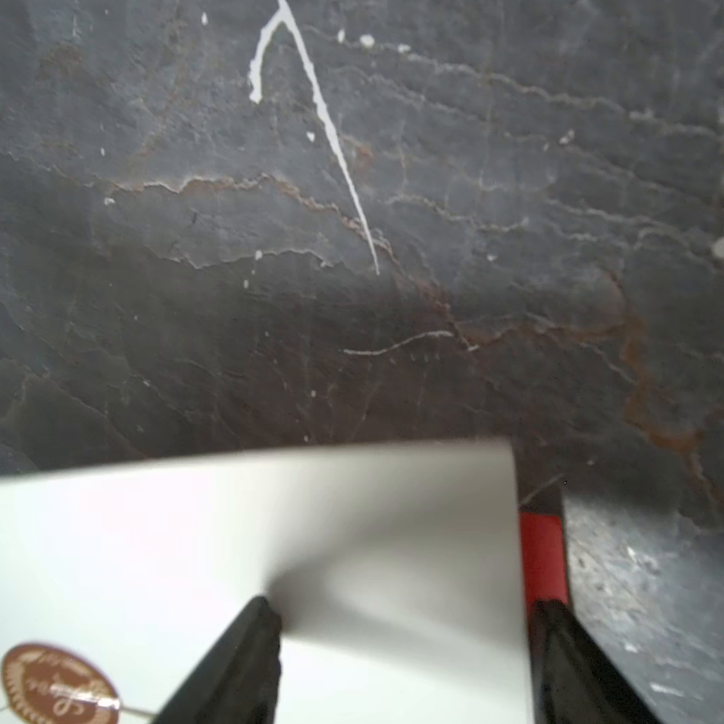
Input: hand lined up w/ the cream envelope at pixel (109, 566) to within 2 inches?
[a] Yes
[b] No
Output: [b] No
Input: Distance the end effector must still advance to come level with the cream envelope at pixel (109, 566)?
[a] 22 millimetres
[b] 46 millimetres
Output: [a] 22 millimetres
